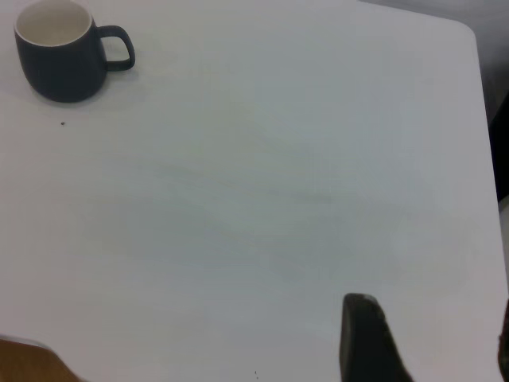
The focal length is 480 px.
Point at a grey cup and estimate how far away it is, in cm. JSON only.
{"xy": [60, 52], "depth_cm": 49.9}
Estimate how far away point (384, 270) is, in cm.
49.8
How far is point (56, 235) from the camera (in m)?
0.482
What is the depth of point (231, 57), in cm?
62.7
